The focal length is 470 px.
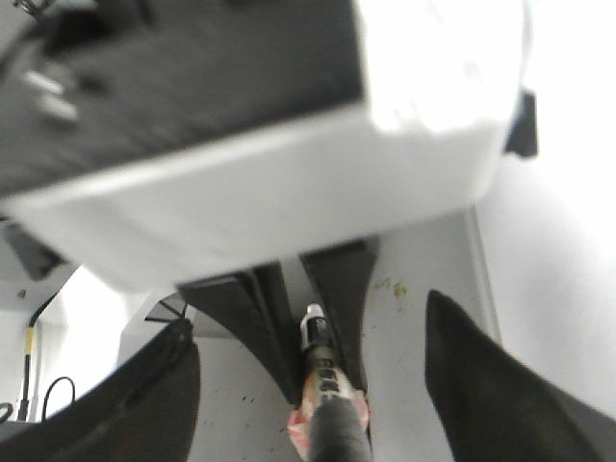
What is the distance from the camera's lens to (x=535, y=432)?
66 mm

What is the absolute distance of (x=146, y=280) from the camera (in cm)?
7.0

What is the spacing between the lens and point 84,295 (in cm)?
58.6

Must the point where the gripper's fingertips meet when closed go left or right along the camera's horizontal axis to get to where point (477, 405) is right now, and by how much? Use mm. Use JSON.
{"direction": "right", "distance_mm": 28}

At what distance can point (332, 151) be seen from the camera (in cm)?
5.8

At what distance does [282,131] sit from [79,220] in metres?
0.028

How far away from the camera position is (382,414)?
1.100 metres

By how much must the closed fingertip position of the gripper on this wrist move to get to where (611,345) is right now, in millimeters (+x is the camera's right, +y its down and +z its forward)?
(216, 57, 224)

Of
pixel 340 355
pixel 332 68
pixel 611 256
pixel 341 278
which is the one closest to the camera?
pixel 332 68

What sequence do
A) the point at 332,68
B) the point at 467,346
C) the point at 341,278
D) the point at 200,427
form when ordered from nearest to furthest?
the point at 332,68, the point at 467,346, the point at 341,278, the point at 200,427

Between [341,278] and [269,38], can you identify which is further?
[341,278]

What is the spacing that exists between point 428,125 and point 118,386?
6.6cm

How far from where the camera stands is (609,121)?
361 millimetres

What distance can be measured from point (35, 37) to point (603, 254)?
391 mm

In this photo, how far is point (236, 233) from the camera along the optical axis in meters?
0.066

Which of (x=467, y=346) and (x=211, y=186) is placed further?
(x=467, y=346)

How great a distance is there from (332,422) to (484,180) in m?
0.099

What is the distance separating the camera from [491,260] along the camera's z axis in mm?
473

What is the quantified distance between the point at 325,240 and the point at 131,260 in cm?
2.8

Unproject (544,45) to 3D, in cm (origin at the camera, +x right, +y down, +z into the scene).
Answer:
(21.7, -15.8, 43.3)

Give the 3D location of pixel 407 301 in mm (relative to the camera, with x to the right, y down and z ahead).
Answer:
(260, 207, 1202)

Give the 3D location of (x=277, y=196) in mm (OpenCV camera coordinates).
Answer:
(-4, -3, 62)

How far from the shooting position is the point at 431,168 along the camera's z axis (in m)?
0.063

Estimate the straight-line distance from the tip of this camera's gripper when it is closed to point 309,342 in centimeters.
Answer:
7.5

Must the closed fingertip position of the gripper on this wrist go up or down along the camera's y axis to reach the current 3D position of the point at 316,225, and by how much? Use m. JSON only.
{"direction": "up", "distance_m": 0.031}
